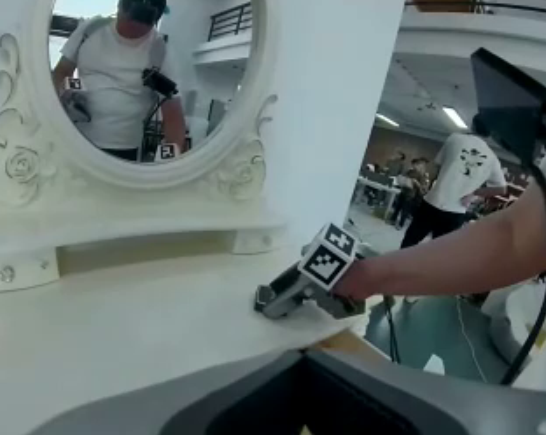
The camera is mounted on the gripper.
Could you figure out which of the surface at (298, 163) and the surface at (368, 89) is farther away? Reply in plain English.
The surface at (368, 89) lies farther out.
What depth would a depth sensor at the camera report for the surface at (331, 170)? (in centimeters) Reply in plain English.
Around 114.7 centimeters.
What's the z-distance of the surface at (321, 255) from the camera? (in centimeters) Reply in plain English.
About 40.3 centimeters from the camera.
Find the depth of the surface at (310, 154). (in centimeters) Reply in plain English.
About 99.2 centimeters from the camera.
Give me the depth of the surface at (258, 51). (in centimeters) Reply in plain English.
Somewhere near 61.6 centimeters.
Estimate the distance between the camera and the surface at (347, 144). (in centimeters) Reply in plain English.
117.4 centimeters.
